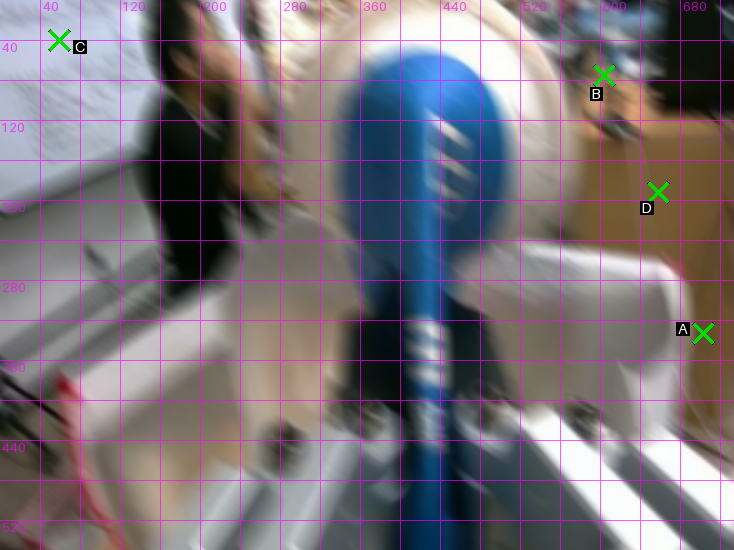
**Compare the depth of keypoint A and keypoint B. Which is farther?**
keypoint B

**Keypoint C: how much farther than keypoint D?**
about 0.78 m

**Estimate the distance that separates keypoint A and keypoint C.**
about 2.67 m

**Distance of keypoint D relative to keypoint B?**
about 0.69 m

